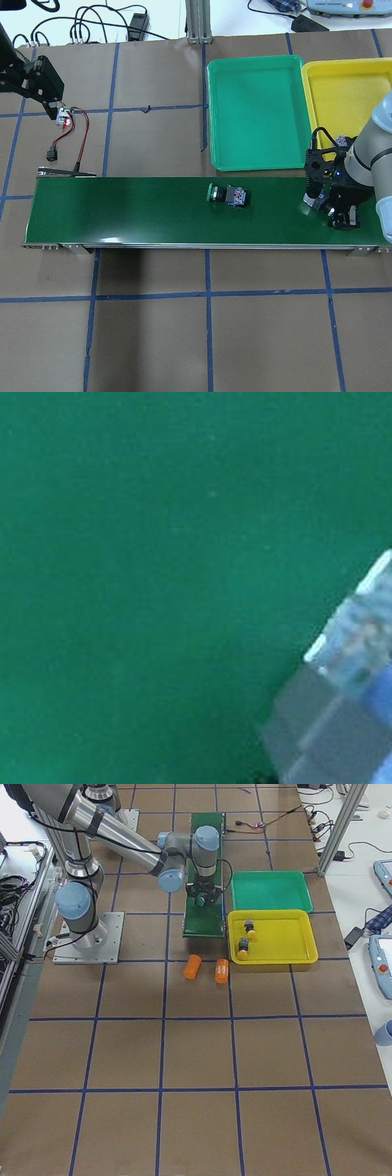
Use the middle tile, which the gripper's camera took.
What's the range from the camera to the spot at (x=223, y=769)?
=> I'd say 6.0 in.
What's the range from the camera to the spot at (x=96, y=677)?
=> I'd say 5.9 in.
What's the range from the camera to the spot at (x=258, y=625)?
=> I'd say 5.9 in.
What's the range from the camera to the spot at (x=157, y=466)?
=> I'd say 5.7 in.
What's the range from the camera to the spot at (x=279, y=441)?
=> I'd say 5.7 in.
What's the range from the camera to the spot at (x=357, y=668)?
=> I'd say 4.9 in.
